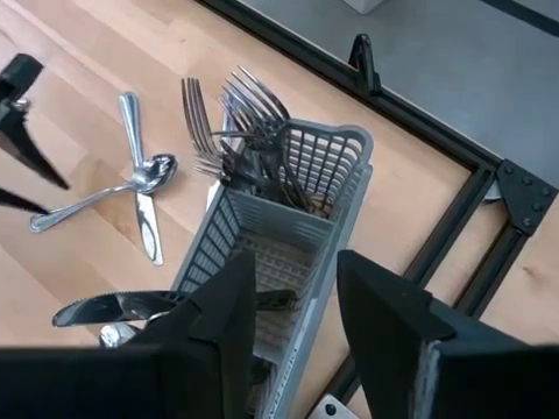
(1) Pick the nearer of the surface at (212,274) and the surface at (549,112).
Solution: The surface at (212,274).
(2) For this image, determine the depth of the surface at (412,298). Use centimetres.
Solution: Roughly 7.6 centimeters.
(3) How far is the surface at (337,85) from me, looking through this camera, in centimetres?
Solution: Roughly 45.4 centimeters.
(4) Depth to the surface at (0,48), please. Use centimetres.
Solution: Roughly 46.8 centimeters.
